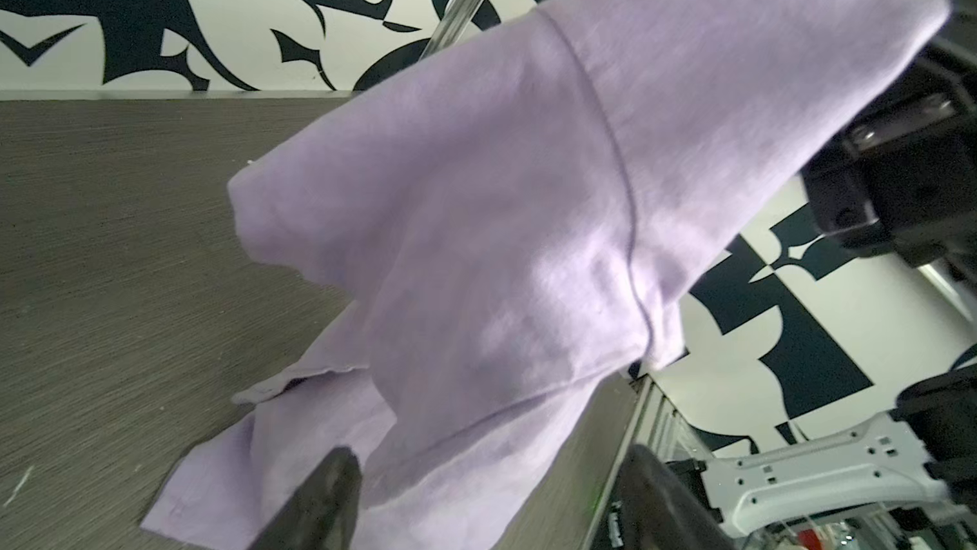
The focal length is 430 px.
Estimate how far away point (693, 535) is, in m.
0.07
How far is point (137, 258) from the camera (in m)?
0.41
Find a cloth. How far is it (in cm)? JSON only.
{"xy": [518, 196], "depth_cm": 13.8}
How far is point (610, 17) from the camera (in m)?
0.13
